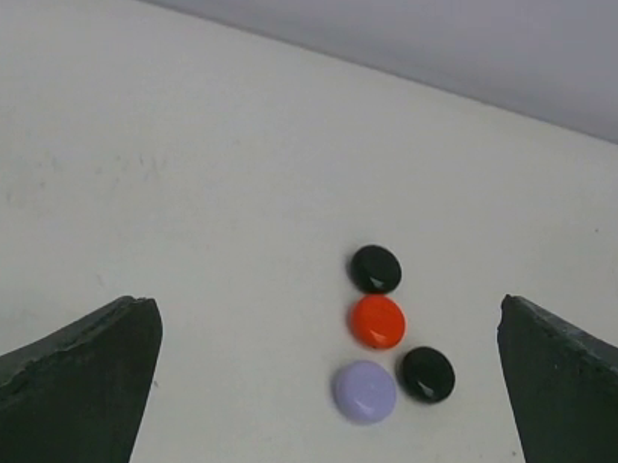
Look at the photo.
Q1. What's the camera's distance to pixel (520, 51)? Roughly is fine.
A1. Roughly 748mm

Q2. Give me the range from the camera to pixel (187, 102). Roughly is fine.
A2. Roughly 581mm

Q3. I want to know how far pixel (69, 424) is from the camera. Roughly is fine.
A3. Roughly 102mm

Q4. Distance of pixel (566, 380) from the lens? Roughly is fine.
A4. Roughly 104mm

